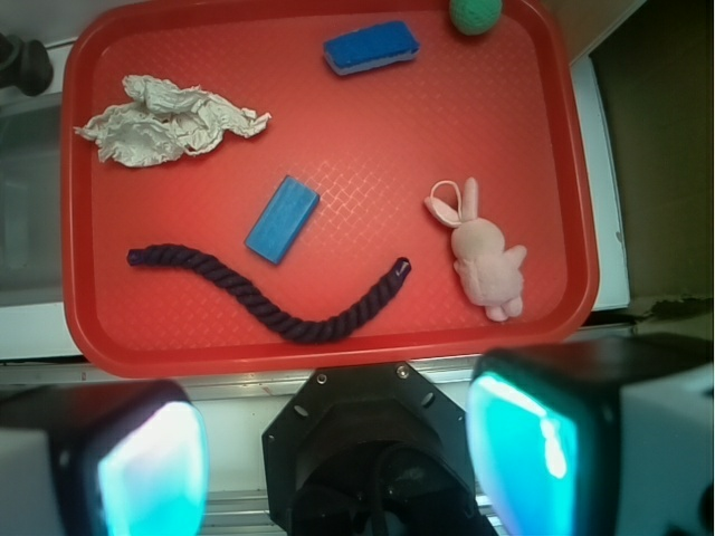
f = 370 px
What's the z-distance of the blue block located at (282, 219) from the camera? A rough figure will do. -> 11 inches
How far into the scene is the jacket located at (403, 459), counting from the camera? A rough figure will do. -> The camera can't see the jacket from here.
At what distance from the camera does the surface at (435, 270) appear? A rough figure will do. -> 11 inches
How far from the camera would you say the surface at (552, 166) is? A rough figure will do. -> 12 inches
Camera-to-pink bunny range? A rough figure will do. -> 10 inches
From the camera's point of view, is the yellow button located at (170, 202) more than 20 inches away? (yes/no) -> I can't answer that: there isn't a yellow button in the photo.
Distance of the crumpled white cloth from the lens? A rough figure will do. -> 11 inches
